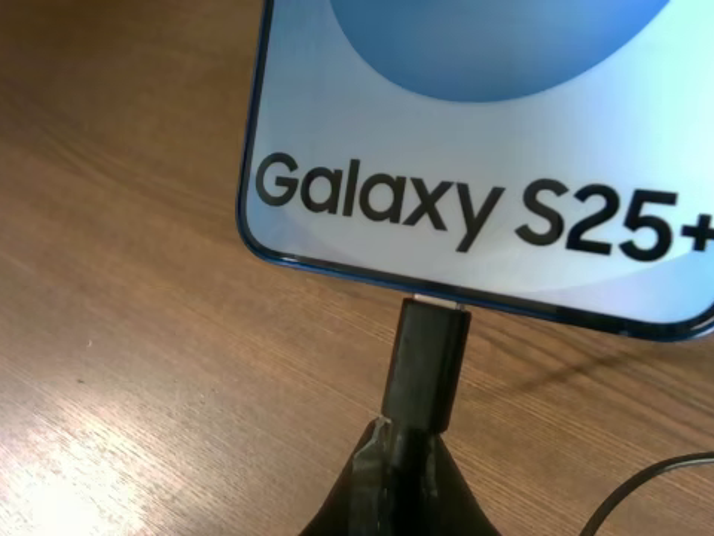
The phone located at column 503, row 134 lies roughly 6.2 centimeters from the fingertips.
The gripper's vertical error to the charger connector located at column 429, row 358, expressed in its own frame, is 2.3 centimeters up.
